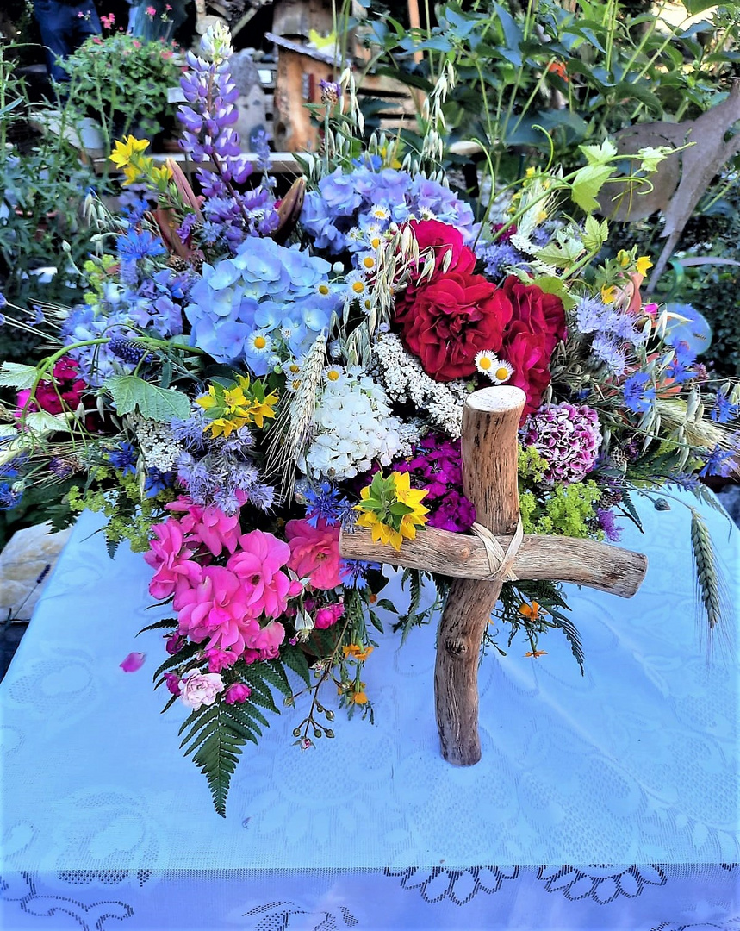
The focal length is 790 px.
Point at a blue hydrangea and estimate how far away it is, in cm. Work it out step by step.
Location: (371, 194)
Edge pixels: (302, 210), (469, 205)
Size in pixels = sqrt((469 - 302)^2 + (210 - 205)^2) = 167 px
Physical size ≈ 13.6 cm
Depth = focal length * physical size / size in pixels = 790 * 13.6 / 167 = 64.3 cm
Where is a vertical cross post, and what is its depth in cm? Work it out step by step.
Location: (476, 595)
Edge pixels: (451, 763), (499, 388)
Size in pixels = sqrt((499 - 451)^2 + (763 - 388)^2) = 378 px
Physical size ≈ 29.8 cm
Depth = focal length * physical size / size in pixels = 790 * 29.8 / 378 = 62.3 cm
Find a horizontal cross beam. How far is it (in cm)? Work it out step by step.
Location: (526, 563)
Edge pixels: (338, 544), (646, 569)
Size in pixels = sqrt((646 - 338)^2 + (569 - 544)^2) = 309 px
Physical size ≈ 23.4 cm
Depth = focal length * physical size / size in pixels = 790 * 23.4 / 309 = 59.8 cm
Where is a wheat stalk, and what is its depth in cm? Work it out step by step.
Location: (296, 422)
Edge pixels: (276, 497), (322, 335)
Size in pixels = sqrt((322 - 276)^2 + (497 - 335)^2) = 168 px
Physical size ≈ 11.8 cm
Depth = focal length * physical size / size in pixels = 790 * 11.8 / 168 = 55.5 cm
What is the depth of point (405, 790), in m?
0.688
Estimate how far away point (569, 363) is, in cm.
65.6
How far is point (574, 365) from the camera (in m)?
0.657
